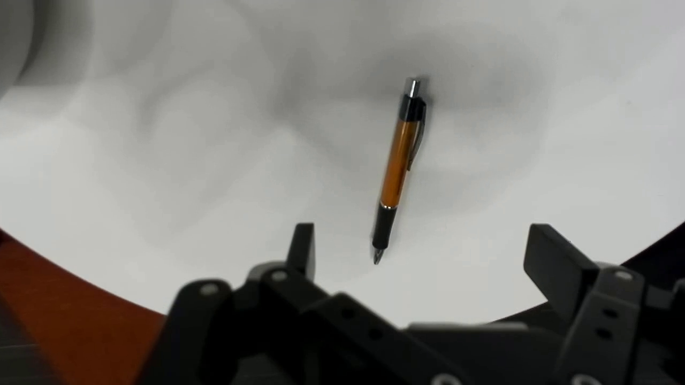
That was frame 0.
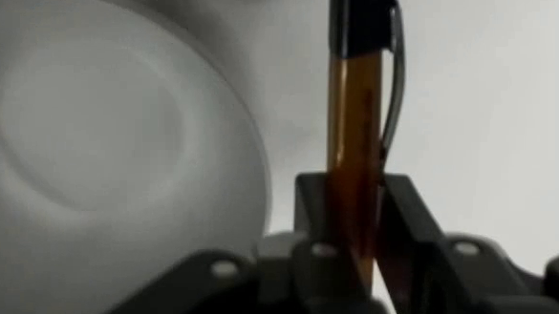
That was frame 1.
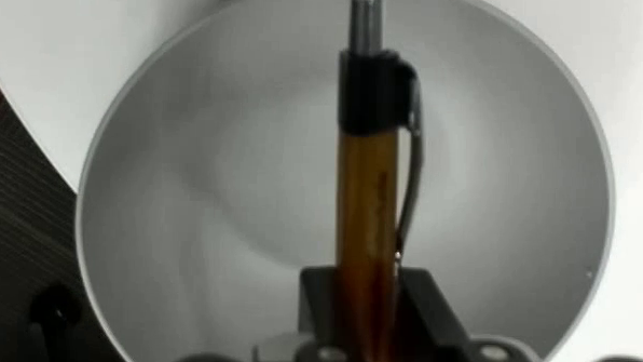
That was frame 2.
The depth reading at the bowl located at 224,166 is 308 millimeters.
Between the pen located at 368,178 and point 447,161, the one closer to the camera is the pen located at 368,178.
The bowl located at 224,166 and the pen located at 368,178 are 168 millimeters apart.
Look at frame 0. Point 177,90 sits 237 millimeters from the camera.
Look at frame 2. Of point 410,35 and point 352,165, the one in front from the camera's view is point 352,165.
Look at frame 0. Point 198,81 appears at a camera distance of 234 millimeters.
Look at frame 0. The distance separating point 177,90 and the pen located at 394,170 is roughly 143 millimeters.
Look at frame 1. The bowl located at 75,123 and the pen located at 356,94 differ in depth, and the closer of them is the pen.
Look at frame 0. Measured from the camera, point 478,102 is 243 millimeters away.
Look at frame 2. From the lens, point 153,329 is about 273 millimeters away.
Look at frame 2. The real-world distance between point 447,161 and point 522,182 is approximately 30 millimeters.
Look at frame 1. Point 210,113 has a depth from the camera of 318 millimeters.
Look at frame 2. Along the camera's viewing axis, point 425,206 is 321 millimeters out.
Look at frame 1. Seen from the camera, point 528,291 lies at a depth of 122 millimeters.
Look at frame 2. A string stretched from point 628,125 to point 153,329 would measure 196 millimeters.
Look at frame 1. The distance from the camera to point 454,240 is 134 millimeters.
